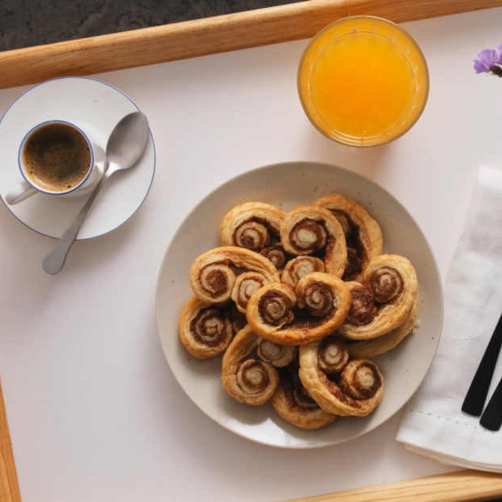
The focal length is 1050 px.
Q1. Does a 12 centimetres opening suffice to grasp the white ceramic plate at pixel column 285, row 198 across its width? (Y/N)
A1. N

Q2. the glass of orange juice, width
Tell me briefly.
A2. 9.2 centimetres wide.

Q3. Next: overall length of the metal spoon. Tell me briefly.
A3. Looks like 13.1 centimetres.

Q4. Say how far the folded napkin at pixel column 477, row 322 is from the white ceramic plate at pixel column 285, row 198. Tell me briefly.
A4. Best guess: 16.5 centimetres.

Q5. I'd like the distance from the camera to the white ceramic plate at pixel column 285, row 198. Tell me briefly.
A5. 75.4 centimetres or so.

